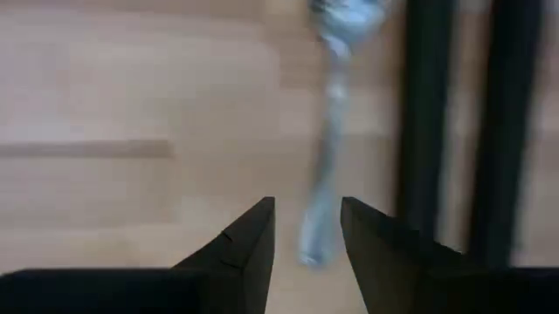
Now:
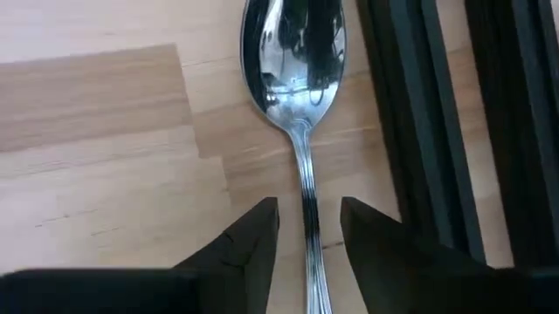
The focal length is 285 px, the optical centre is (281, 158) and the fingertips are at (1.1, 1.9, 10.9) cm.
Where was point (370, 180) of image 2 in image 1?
[388, 98]
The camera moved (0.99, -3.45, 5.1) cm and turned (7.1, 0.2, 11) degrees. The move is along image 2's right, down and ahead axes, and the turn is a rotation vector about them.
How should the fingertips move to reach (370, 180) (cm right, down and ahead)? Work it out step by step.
Same point in image 1: (388, 98)
Lens distortion: small
Without the rotation = (388, 98) rotated by (-7.1, -0.2, -11) degrees = (375, 115)
Disparity in y = 115 - 180 = -65 px
Pixels from centre = 115 - 158 = -43 px
Depth = (focal length * move down - pixels from centre * move ahead) / disparity = (285 * (-3.45) - (-43) * 5.1) / (-65) = (-983.25 - (-219.3)) / (-65) = -763.95 / (-65) = 11.8 cm
Right of the camera = (x - centre x) * depth / focal length = (370 - 281) * 11.8 / 285 = 3.7 cm
Down from the camera = (y - centre y) * depth / focal length = (180 - 158) * 11.8 / 285 = 0.9 cm
From the fingertips = (right, down, depth) - fingertips = (3.7, 0.9, 11.8) - (1.1, 1.9, 10.9) = (2.6, -1.0, 0.9) cm
Between the fingers? maybe
